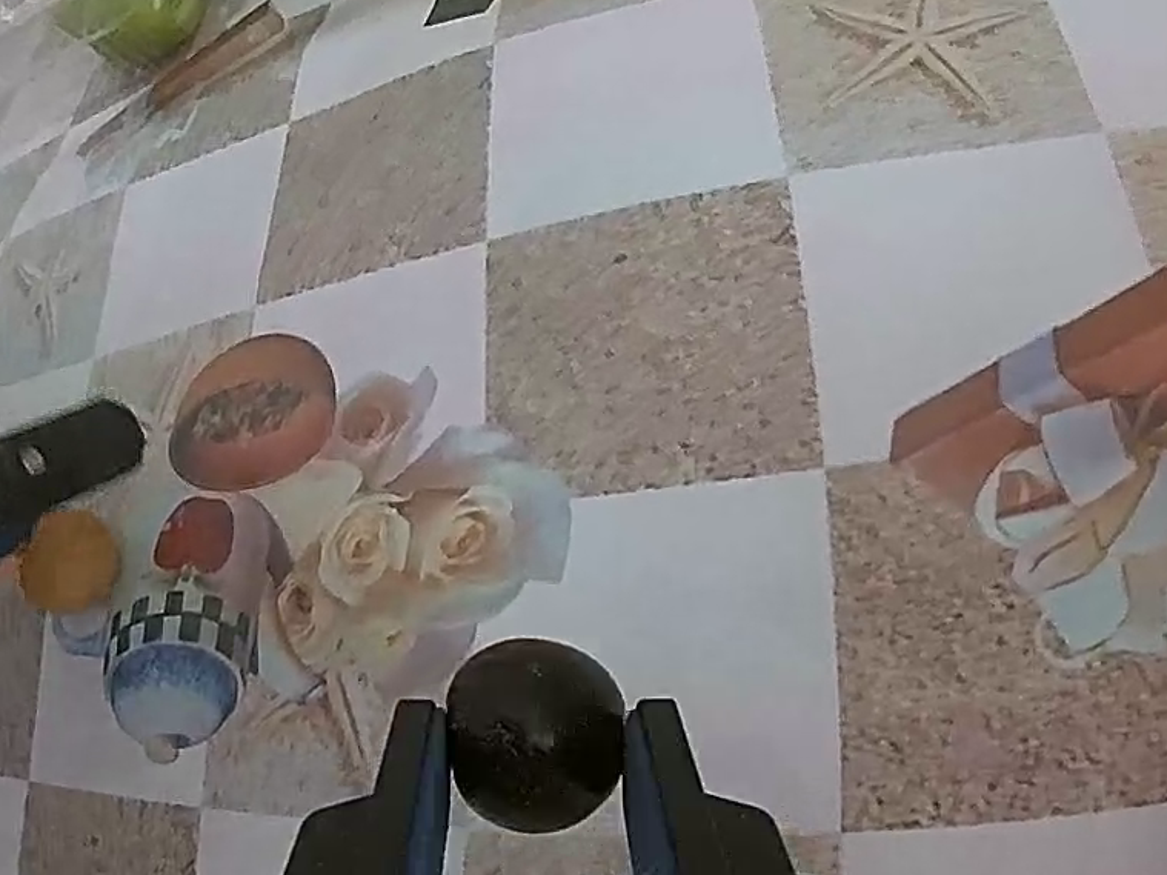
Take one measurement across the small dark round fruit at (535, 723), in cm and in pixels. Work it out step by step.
Actual span ≈ 2.6 cm
Edges: (535, 638), (535, 834)
Span in the image = 834 − 638 = 196 px
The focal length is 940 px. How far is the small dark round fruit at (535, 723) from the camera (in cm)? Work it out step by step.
Depth = focal length × actual span / span in the image = 940 × 2.6 / 196 = 12.5 cm
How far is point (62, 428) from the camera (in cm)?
18.5
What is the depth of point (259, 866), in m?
0.178
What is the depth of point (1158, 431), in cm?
13.1
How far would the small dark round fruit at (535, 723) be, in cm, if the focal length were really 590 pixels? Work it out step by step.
Depth = focal length × actual span / span in the image = 590 × 2.6 / 196 = 7.8 cm
